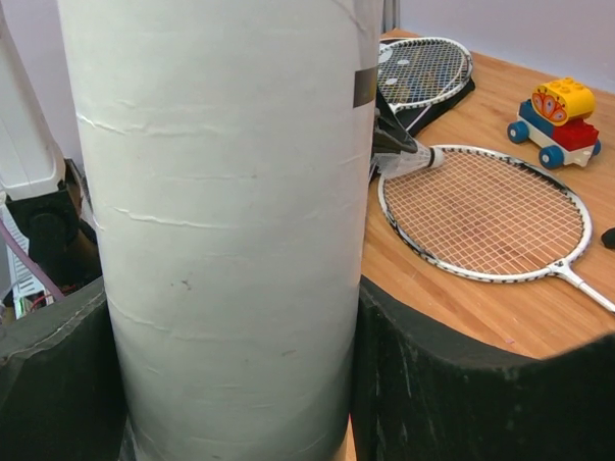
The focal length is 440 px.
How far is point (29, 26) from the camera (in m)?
0.647
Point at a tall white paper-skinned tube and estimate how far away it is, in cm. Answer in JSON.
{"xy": [216, 59], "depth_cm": 6.4}
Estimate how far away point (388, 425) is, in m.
0.084
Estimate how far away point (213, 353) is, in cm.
8.2
